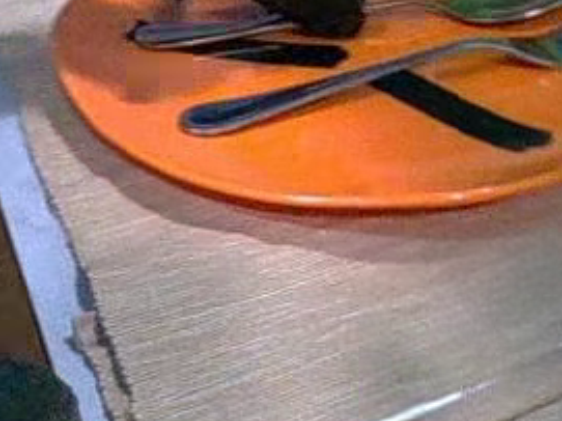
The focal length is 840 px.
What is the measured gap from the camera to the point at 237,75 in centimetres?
34.1

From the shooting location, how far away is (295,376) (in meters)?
0.227

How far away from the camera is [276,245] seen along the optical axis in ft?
0.880

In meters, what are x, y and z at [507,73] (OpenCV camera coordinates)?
(0.086, -0.051, 0.327)

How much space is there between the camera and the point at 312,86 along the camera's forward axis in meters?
0.317

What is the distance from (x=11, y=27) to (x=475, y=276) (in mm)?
255

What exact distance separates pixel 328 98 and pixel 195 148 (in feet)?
0.182

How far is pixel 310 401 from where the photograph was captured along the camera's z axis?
22.0 centimetres

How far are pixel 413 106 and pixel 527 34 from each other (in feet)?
0.213

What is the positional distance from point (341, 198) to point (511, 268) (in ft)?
0.183

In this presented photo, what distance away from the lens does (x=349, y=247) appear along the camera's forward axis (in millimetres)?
265

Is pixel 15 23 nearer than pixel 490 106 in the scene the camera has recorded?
No

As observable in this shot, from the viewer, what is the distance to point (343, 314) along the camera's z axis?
0.244 meters

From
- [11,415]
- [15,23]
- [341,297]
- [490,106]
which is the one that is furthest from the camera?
[15,23]

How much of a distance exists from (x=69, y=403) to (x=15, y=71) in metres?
0.295

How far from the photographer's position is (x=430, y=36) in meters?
0.348

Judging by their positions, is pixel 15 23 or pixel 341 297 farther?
pixel 15 23

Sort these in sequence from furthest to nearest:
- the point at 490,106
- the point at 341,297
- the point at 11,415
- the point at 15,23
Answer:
the point at 15,23 > the point at 490,106 > the point at 341,297 > the point at 11,415

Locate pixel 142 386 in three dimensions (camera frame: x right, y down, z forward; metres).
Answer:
(-0.038, 0.048, 0.226)

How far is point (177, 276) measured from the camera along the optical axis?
10.24 inches

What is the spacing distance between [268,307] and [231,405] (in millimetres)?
37

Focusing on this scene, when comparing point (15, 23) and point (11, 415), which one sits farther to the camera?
point (15, 23)

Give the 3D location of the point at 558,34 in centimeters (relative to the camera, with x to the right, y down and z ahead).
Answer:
(10.7, -6.7, 33.4)
